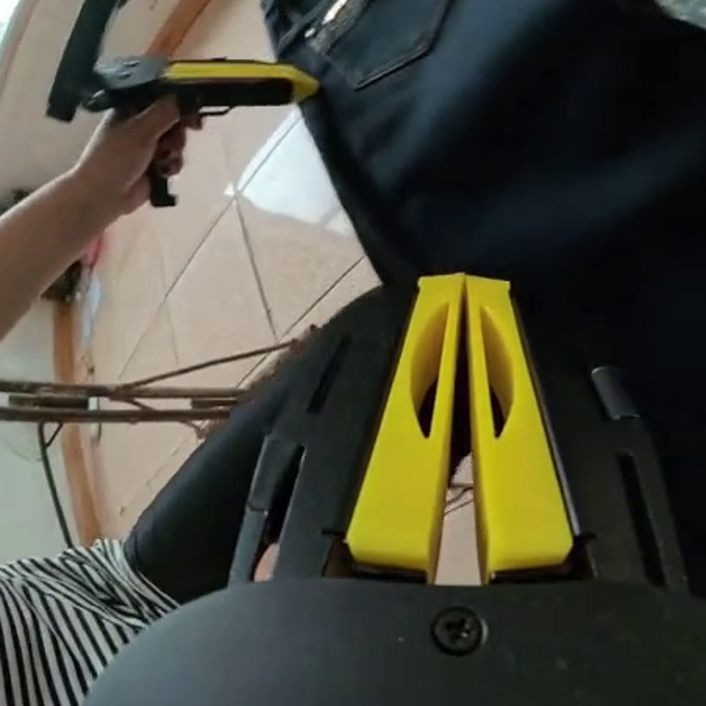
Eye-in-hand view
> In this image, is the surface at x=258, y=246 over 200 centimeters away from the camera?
No.
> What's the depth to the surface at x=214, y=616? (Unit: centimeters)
It's 5.5 centimeters away.
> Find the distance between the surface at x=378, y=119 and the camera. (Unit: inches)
Roughly 13.6 inches.
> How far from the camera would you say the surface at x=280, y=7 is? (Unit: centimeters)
I'd say 47.0 centimeters.
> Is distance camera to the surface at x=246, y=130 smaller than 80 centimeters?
No.
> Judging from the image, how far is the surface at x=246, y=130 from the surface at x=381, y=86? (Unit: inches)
64.6 inches or so.
